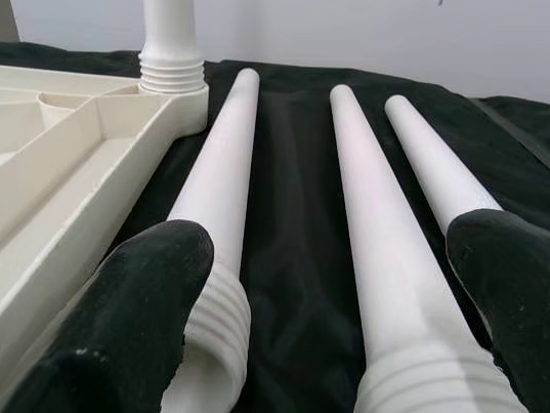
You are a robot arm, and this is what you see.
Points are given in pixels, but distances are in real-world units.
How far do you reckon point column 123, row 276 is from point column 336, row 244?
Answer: Looks like 15.2 centimeters.
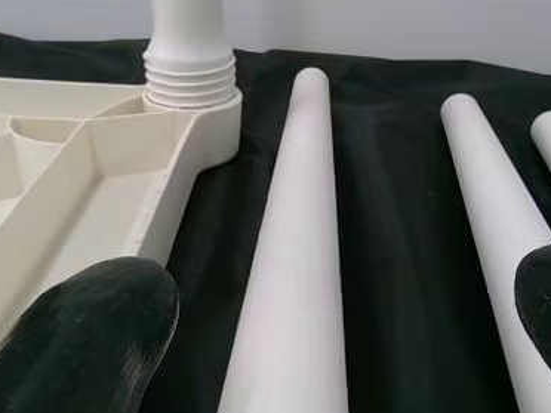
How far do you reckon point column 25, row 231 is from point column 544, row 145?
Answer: Looks like 29.0 centimeters.
